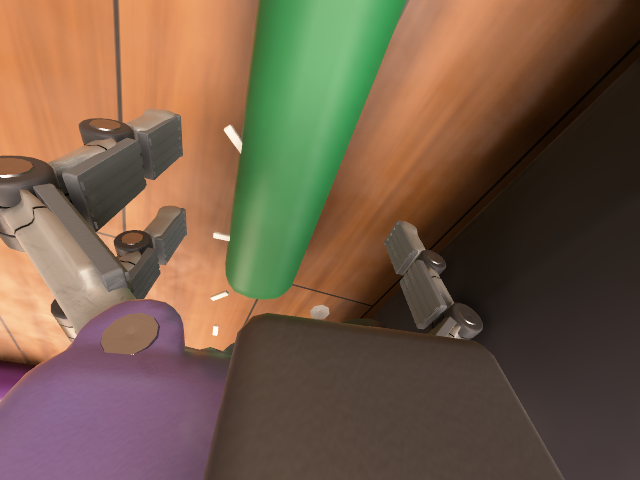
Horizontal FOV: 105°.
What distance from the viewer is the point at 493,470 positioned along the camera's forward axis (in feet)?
0.067

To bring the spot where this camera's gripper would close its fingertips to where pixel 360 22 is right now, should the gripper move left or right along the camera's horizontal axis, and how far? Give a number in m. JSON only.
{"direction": "right", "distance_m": 0.030}

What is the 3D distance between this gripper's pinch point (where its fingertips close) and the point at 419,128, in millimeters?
99

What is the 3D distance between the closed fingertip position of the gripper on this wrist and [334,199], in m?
0.054

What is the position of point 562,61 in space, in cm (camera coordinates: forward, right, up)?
(14.3, 14.1, 10.4)

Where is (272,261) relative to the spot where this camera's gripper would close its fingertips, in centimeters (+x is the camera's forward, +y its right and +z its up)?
(1.8, -1.8, -3.4)

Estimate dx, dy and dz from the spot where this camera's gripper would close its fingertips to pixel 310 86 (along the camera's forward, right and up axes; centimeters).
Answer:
(-4.8, 1.0, 4.6)

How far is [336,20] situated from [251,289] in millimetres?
165

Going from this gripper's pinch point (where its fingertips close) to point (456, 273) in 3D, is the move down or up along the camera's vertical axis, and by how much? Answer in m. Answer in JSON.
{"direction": "down", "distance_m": 0.038}

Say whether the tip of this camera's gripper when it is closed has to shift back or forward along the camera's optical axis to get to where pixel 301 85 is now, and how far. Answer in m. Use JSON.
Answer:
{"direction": "back", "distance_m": 0.049}

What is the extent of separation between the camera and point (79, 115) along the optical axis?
0.500 feet

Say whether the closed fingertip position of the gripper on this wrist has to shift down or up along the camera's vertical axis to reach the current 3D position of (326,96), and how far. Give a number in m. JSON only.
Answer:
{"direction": "up", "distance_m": 0.043}

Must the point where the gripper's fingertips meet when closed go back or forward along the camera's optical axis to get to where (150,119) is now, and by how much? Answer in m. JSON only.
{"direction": "back", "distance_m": 0.052}

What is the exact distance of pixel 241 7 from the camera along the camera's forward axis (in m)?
0.124

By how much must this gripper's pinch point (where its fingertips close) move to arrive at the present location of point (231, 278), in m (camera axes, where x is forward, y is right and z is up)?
(0.038, -0.054, -0.049)

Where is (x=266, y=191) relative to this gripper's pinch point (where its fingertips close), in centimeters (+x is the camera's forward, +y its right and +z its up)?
(-1.6, -1.5, 0.8)

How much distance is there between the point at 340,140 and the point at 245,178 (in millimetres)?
56

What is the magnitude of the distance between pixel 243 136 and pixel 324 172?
0.152 feet

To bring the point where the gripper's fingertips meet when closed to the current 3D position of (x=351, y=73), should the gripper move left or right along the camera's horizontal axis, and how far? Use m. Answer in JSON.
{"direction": "right", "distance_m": 0.028}

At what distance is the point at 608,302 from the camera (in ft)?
0.260
